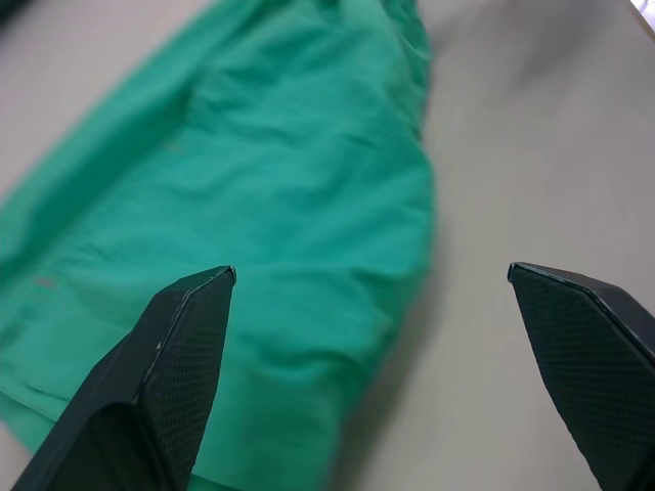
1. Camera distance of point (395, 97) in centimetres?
22.9 centimetres
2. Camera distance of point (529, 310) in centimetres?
9.2 centimetres
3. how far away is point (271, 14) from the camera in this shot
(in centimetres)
31.0 centimetres
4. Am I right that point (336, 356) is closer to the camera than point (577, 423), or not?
no
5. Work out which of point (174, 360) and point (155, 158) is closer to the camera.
point (174, 360)
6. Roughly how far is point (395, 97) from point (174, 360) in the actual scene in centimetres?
20.4 centimetres
